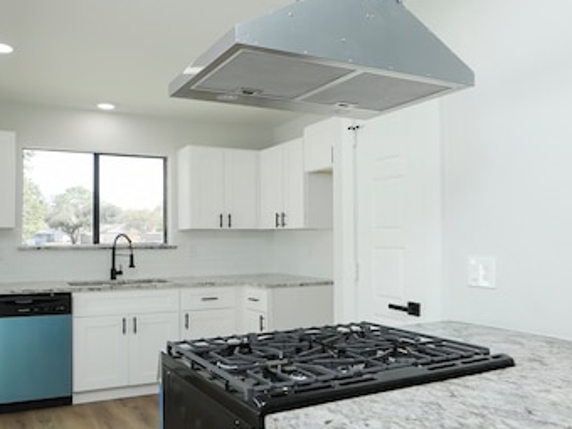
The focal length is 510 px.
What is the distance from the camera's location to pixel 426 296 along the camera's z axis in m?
2.45

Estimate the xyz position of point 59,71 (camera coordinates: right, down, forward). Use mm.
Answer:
(-1604, -1005, 3526)

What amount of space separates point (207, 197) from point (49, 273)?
61.8 inches

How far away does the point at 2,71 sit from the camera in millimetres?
3493

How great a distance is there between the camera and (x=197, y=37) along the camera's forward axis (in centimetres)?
304

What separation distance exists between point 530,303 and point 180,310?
2915 millimetres

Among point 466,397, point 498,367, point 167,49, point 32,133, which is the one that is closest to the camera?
point 466,397

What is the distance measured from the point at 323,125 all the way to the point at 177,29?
156 cm

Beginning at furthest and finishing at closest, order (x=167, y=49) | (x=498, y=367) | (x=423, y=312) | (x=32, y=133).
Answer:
(x=32, y=133) > (x=167, y=49) > (x=423, y=312) > (x=498, y=367)

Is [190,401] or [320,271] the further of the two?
[320,271]

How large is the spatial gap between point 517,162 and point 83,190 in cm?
373

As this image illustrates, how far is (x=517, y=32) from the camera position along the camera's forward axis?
2.12 meters

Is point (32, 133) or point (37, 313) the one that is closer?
point (37, 313)

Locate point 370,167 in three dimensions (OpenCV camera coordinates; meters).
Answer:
(0.44, -0.25, 2.77)

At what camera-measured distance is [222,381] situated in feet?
4.06

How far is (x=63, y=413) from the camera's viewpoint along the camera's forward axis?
3635mm

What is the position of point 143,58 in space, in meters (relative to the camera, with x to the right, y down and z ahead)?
(-0.94, -1.02, 3.33)

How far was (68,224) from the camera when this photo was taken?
4493mm

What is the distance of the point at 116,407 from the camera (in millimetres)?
3784

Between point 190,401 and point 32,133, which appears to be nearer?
point 190,401

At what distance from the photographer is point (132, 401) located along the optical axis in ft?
13.0

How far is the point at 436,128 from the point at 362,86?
96 cm

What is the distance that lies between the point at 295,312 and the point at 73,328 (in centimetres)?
177
